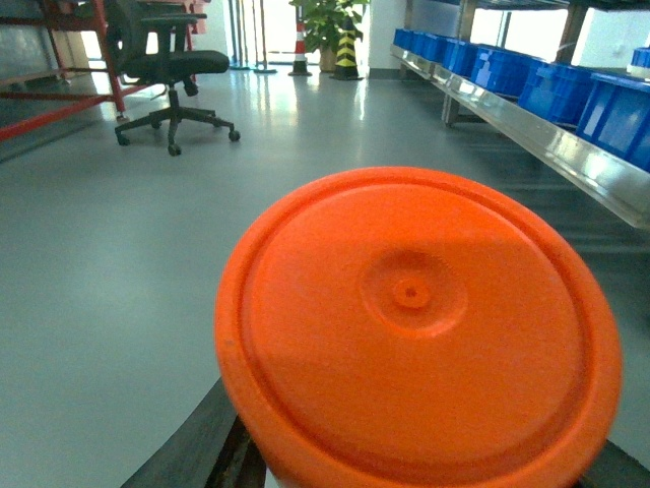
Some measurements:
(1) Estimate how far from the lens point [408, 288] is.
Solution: Its depth is about 0.064 m.
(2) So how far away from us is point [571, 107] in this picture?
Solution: It's about 1.197 m away.
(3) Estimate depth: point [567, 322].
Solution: Point [567, 322] sits about 0.063 m away.
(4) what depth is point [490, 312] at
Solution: The camera is 0.064 m from point [490, 312].
